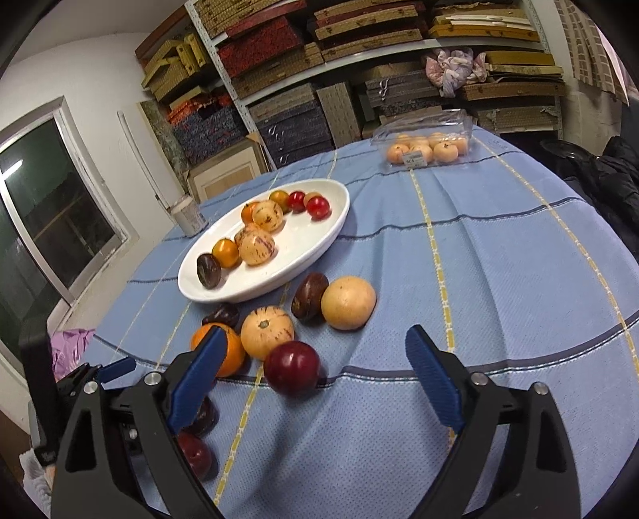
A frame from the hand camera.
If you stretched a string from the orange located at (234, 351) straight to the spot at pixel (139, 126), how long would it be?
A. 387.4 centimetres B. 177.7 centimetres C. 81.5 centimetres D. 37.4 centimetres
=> B
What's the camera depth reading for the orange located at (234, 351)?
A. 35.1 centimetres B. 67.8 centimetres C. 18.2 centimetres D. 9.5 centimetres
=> C
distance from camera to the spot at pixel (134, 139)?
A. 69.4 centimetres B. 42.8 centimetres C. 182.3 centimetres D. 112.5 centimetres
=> D
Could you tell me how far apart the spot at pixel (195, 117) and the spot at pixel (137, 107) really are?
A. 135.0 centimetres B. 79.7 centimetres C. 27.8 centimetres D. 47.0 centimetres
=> D
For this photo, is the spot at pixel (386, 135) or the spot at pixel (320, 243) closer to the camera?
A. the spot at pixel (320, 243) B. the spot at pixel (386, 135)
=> A
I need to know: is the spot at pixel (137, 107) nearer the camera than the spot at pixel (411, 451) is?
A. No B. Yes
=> A
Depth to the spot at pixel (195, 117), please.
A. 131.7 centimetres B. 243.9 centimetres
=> A
